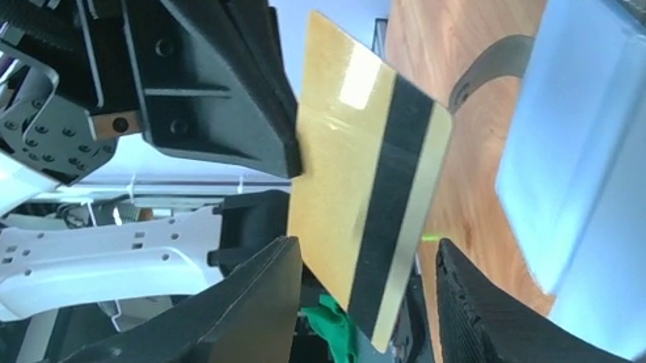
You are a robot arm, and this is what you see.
| fingertips to the thin credit card @ (372, 125) along approach axis | 1.4 centimeters. |
| end effector lateral offset to the thin credit card @ (372, 125) | Right 0.3 centimeters. |
